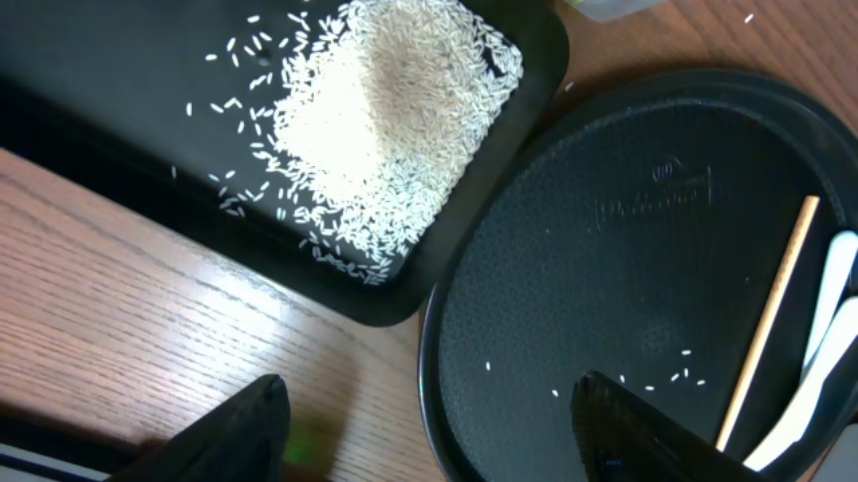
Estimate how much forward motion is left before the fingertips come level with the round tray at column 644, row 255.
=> I'd say 19.3 centimetres.
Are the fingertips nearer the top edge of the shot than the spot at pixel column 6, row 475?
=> Yes.
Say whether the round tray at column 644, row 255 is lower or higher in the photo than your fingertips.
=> In the photo, the round tray at column 644, row 255 appears higher than the fingertips.
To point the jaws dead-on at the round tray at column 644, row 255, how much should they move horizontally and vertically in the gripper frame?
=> It's 14.6 centimetres to the right and 6.7 centimetres down.
